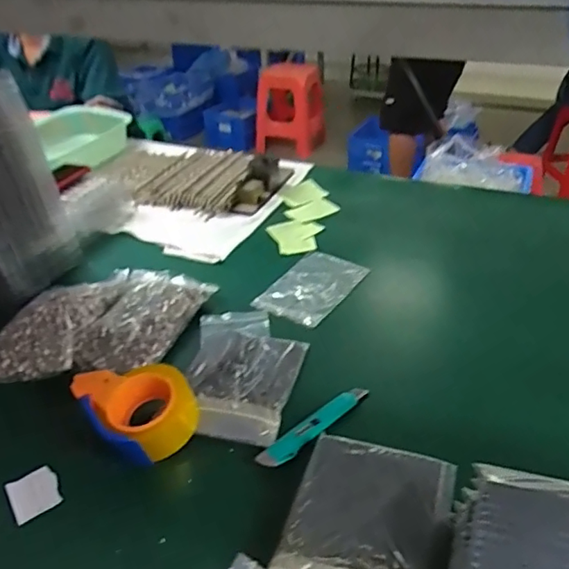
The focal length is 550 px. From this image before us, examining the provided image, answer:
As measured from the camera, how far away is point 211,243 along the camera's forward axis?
1.129 m

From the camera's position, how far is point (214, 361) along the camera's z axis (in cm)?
75.3

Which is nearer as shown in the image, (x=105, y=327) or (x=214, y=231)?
(x=105, y=327)

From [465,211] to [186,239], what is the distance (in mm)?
601

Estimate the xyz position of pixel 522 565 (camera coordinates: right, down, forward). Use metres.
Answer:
(0.167, 0.197, 0.374)

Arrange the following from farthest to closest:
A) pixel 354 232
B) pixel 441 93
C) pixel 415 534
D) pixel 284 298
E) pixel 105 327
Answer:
pixel 441 93, pixel 354 232, pixel 284 298, pixel 105 327, pixel 415 534

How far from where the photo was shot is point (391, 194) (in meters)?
1.188

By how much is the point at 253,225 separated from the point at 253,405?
51.1cm

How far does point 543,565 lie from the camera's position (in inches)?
14.63

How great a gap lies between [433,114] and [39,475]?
2412 mm

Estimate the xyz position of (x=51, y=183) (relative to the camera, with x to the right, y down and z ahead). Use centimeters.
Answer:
(-39.2, -17.0, 94.5)

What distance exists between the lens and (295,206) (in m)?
1.165

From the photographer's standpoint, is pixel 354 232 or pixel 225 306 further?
pixel 354 232

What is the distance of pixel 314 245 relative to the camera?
105.4 centimetres

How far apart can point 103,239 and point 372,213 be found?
0.544 m

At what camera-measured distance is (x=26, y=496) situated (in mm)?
617

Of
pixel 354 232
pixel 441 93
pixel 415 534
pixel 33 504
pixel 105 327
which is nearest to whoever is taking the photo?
pixel 415 534

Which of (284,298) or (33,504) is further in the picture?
(284,298)

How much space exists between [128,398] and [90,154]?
38.07 inches

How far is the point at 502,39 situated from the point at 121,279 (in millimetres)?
720

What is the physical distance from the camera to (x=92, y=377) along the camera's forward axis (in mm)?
674

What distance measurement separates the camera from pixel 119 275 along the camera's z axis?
2.964ft

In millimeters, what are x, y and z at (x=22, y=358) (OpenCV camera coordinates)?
(-354, 100, 760)
